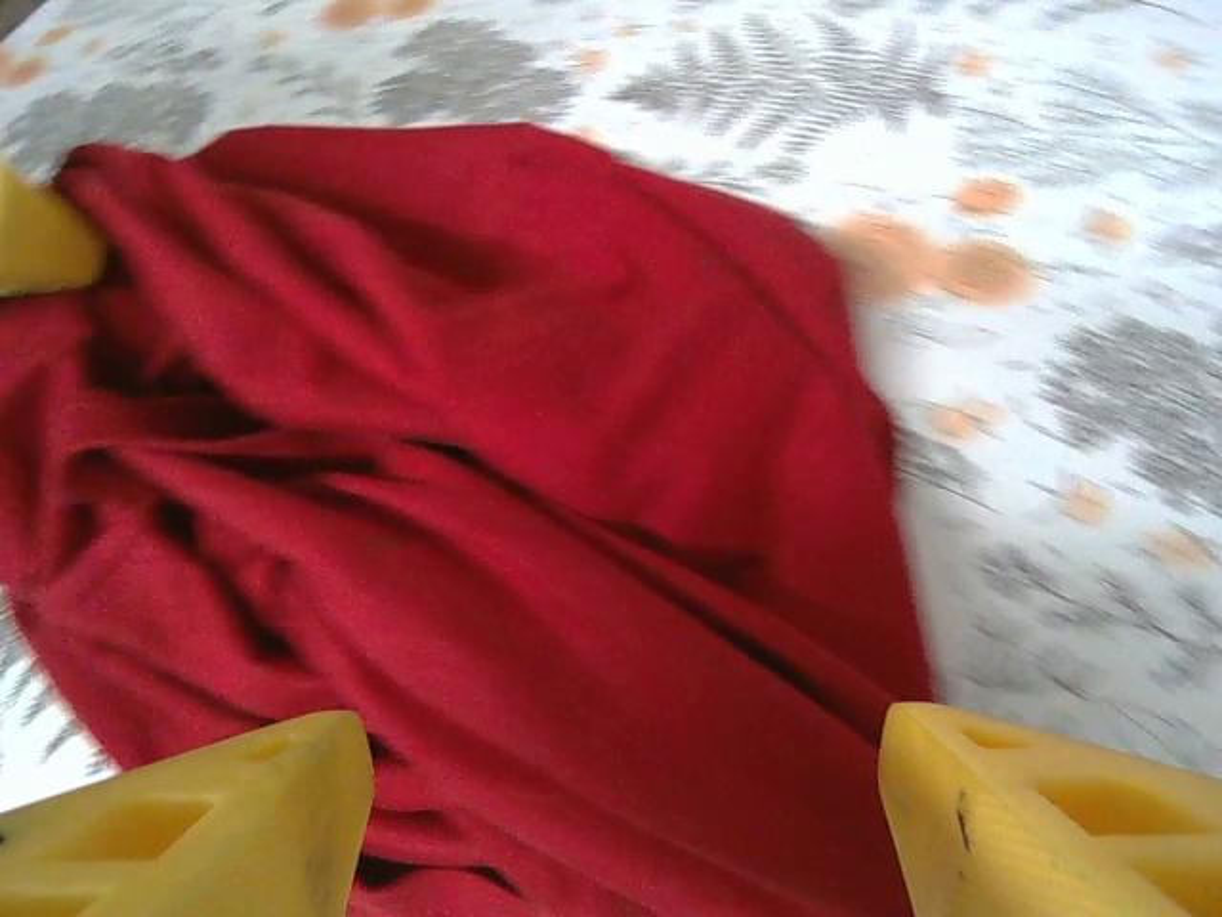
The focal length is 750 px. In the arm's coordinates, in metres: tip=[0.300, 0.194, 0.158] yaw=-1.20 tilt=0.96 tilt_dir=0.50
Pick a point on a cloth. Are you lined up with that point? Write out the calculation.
Cloth: at (472, 438)
Where the gripper would land if it went straight down: (698, 798)
Error right in the picture ≈ -0.053 m
Error up in the picture ≈ 0.089 m
Picture right, in the arm's axes = (cos(yaw), sin(yaw)) = (cos(-1.20), sin(-1.20)) = (0.362, -0.932)
Picture up, in the arm's axes = (-sin(yaw), cos(yaw)) = (0.932, 0.362)
Move = error right · picture right + error up · picture up = -0.053 · (0.362, -0.932) + 0.089 · (0.932, 0.362) = (0.064, 0.082) m
Target = tip + move = (0.300, 0.194) + (0.064, 0.082) = (0.364, 0.276) m
Distance to move = √(0.064² + 0.082²) = 0.104 m
Lined up (within 0.02 m)? 0.104 ≥ 0.02, so no
